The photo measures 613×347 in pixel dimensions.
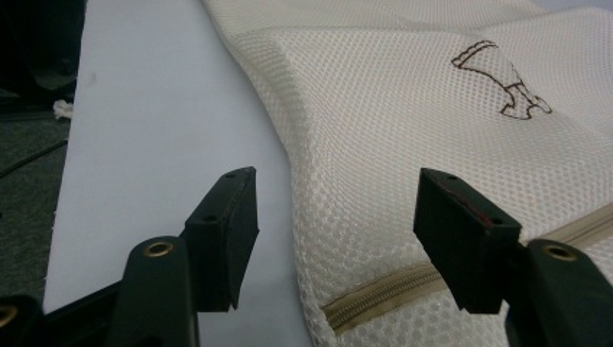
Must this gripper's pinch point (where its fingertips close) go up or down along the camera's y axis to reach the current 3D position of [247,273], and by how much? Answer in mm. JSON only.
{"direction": "down", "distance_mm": 32}

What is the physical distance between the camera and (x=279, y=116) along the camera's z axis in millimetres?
174

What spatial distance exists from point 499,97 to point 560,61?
10.5 centimetres

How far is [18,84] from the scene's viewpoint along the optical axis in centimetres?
105.5

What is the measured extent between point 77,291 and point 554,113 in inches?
11.50

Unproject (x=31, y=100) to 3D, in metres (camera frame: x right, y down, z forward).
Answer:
(-0.973, -0.259, 1.099)

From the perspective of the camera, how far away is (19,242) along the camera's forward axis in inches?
31.87

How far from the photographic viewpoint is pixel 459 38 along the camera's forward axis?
237 millimetres

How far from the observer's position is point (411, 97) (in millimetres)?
219

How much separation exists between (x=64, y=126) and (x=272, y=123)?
121.5cm

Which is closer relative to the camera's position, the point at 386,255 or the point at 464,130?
the point at 386,255

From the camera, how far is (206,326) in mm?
111

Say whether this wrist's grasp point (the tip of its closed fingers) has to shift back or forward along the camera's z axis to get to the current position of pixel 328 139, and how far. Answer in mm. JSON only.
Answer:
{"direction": "forward", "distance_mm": 64}

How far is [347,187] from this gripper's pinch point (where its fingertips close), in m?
0.045

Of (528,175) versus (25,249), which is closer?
(528,175)

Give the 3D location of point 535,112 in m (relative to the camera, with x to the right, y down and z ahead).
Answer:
(0.159, -0.043, 0.217)

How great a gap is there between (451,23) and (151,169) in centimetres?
32.0

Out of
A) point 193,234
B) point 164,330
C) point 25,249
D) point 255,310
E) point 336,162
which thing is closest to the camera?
point 164,330

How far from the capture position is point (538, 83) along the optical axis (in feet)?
0.817

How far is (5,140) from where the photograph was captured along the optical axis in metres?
1.005

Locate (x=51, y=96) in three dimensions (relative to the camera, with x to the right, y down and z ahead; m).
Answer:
(-0.916, -0.279, 1.116)

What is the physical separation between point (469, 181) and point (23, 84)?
1.414 m

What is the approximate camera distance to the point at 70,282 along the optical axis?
0.115 meters

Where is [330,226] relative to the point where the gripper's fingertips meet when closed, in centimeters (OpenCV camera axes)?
(0.1, 1.6, 2.4)

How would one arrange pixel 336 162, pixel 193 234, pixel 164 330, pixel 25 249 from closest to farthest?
pixel 164 330 < pixel 193 234 < pixel 336 162 < pixel 25 249

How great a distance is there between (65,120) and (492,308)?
136.9cm

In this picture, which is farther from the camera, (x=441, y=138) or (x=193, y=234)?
(x=441, y=138)
